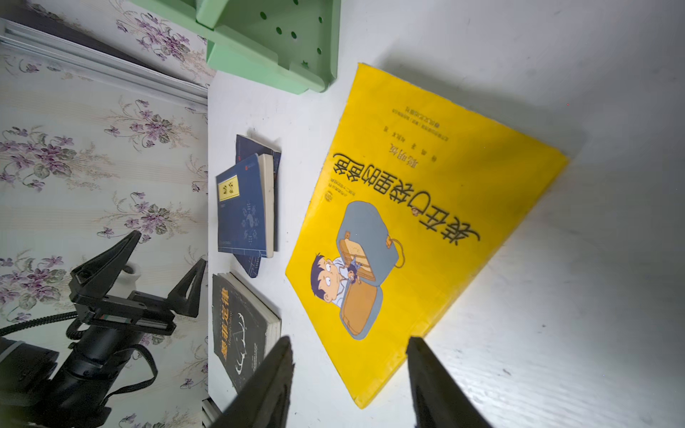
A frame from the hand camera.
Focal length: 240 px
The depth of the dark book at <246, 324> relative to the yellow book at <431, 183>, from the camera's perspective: farther.
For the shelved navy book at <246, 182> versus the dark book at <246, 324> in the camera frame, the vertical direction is up.
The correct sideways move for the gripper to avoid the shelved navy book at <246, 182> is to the right.
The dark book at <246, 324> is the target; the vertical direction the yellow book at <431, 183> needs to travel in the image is down.
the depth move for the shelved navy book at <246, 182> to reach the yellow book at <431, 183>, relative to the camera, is closer
